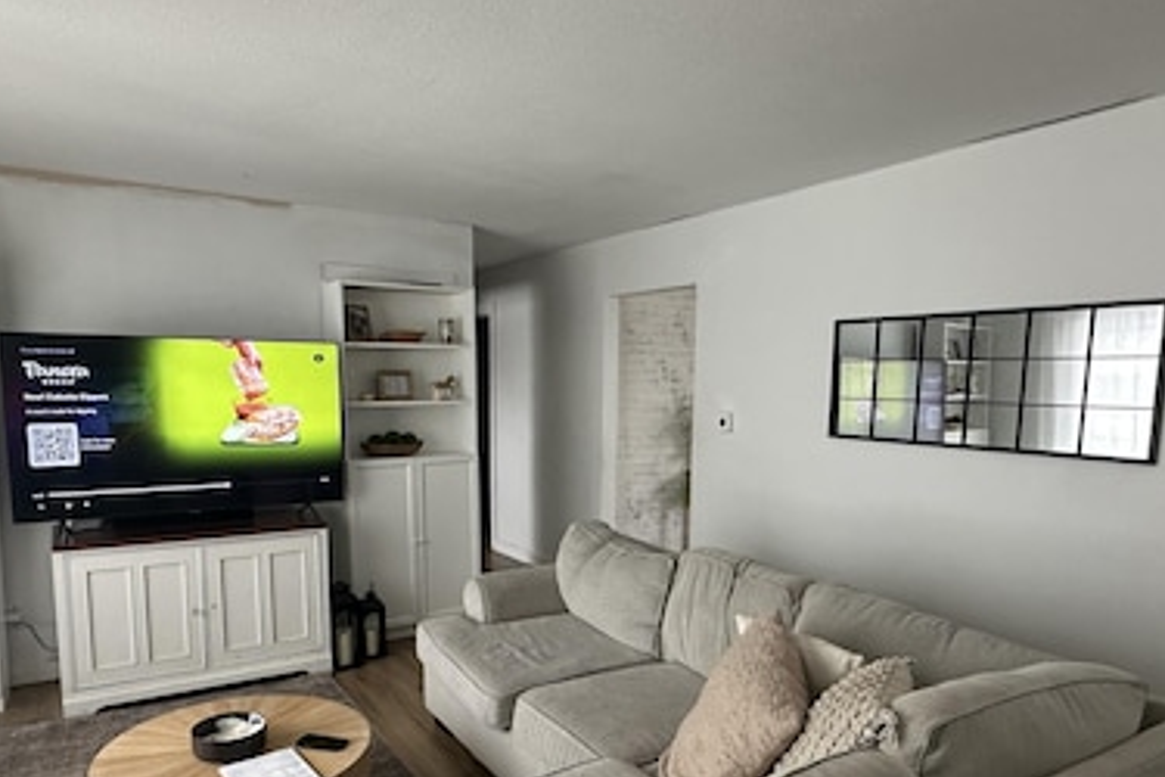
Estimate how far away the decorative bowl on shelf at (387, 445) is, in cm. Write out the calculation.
Edges: (359, 445), (423, 443)
Actual size ≈ 36.2 cm
Size in the image = √((423 - 359)² + (445 - 443)²) = 64 px
Focal length ≈ 790 px
Distance = focal length · actual size / size in the image = 790 · 36.2 / 64 = 446.8 cm
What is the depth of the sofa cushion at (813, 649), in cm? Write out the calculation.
Edges: (733, 616), (859, 668)
Actual size ≈ 33.6 cm
Size in the image = √((859 - 733)² + (668 - 616)²) = 136 px
Distance = focal length · actual size / size in the image = 790 · 33.6 / 136 = 195.2 cm
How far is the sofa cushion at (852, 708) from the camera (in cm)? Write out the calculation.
Edges: (772, 772), (910, 662)
Actual size ≈ 37.8 cm
Size in the image = √((910 - 772)² + (772 - 662)²) = 176 px
Distance = focal length · actual size / size in the image = 790 · 37.8 / 176 = 169.7 cm
